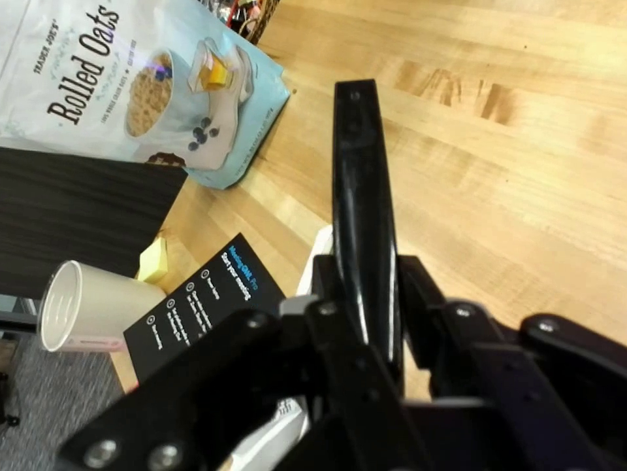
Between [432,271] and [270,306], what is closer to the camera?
[432,271]

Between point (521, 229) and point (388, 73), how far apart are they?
7.65 inches

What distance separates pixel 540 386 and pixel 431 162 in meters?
0.30

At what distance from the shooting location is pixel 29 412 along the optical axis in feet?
11.33

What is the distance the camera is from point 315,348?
4.22 inches

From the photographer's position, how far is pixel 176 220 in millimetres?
619

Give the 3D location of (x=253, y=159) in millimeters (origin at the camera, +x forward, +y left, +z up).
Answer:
(540, 69, 86)

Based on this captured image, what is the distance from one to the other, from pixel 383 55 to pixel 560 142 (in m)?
0.19

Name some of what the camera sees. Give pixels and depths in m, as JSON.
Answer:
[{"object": "cream cup", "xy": [110, 310], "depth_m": 0.509}, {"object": "wooden table", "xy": [550, 195], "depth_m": 0.314}, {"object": "black printed leaflet", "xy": [211, 301], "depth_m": 0.484}]

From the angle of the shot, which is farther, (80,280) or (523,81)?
(80,280)

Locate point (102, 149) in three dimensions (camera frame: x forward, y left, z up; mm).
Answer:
(438, 198, 81)

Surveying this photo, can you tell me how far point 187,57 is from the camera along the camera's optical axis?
443 millimetres

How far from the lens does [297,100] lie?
0.51m

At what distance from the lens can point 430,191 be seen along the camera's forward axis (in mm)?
373

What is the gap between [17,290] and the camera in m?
0.78

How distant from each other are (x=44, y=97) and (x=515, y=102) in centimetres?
36.4

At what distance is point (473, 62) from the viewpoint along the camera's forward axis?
1.241 feet

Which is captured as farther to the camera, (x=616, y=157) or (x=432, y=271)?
(x=432, y=271)
